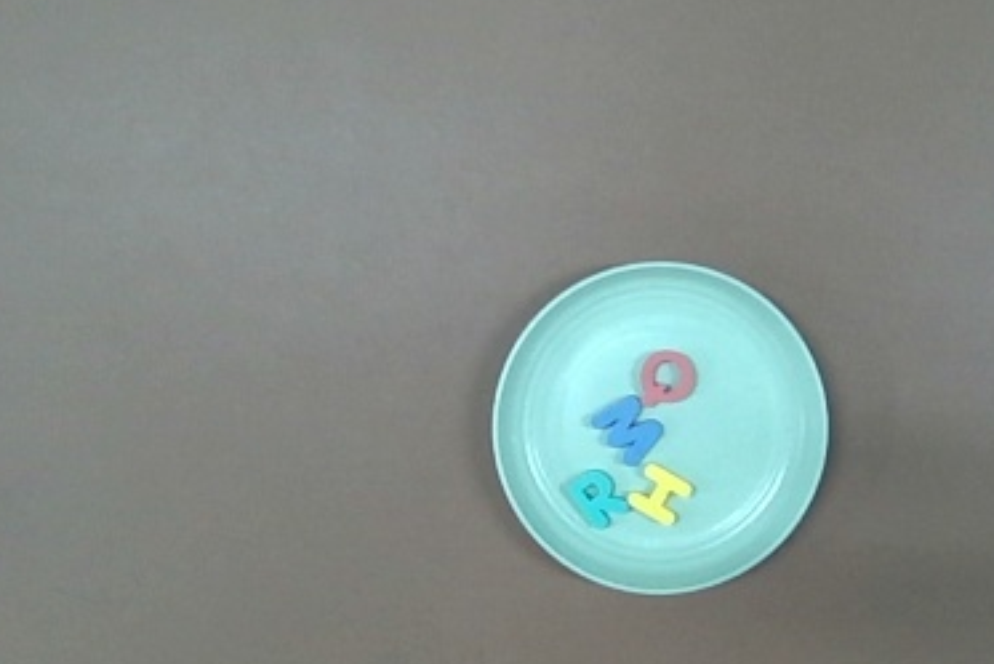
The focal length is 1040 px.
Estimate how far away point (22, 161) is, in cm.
62.9
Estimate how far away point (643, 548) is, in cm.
63.9
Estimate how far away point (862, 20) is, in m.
0.618
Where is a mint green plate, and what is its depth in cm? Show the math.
Position in the image: (747, 438)
Edge pixels: (494, 428), (827, 428)
Apparent size = 827 - 494 = 333 px
Physical size ≈ 19.9 cm
Depth = focal length · physical size / apparent size = 1040 · 19.9 / 333 = 62.2 cm
